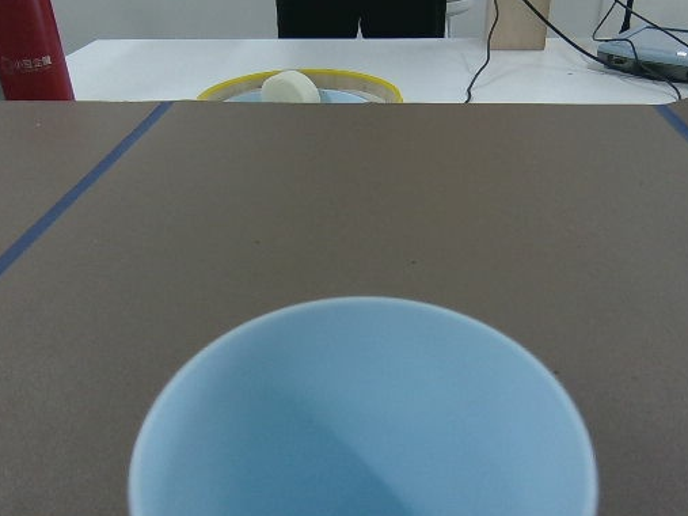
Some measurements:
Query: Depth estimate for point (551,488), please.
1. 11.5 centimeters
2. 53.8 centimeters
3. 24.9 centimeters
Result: 1
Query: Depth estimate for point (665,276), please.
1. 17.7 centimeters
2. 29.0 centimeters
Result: 2
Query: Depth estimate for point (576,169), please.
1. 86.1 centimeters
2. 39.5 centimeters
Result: 2
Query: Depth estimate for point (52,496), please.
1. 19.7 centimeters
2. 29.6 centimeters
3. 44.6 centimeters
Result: 1
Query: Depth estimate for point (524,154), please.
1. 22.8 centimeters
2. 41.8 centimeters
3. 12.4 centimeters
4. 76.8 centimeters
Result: 2
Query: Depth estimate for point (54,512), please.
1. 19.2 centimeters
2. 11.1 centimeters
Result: 1
